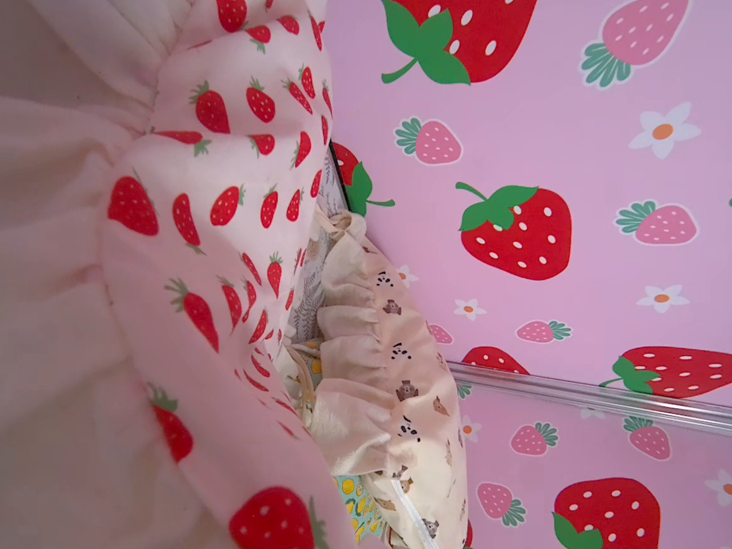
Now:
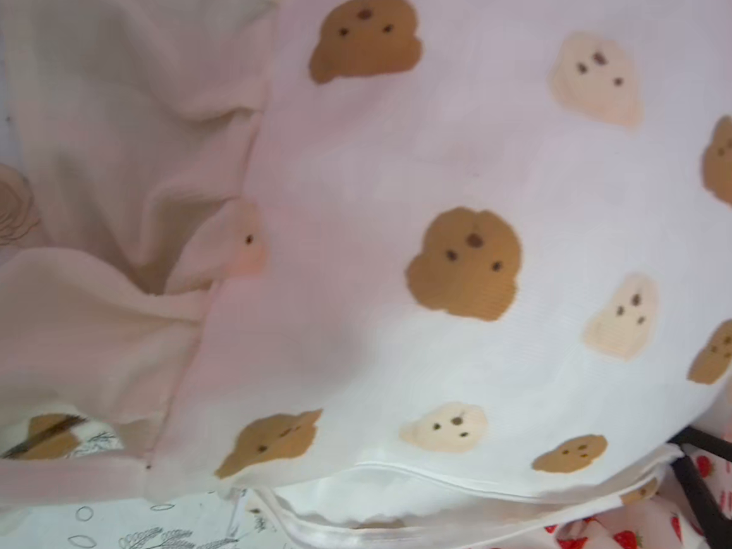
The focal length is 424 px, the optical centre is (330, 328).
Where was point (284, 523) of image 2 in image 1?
out of view
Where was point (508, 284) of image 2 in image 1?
moved
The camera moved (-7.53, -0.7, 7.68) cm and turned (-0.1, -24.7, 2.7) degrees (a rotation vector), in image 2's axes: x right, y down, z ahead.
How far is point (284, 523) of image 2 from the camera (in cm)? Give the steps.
Same point in image 1: out of view, so can't triangulate
Depth by eye: about 21.1 cm
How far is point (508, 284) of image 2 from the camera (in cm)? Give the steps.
Same point in image 1: it moved, so can't triangulate
Depth by eye: about 13.7 cm
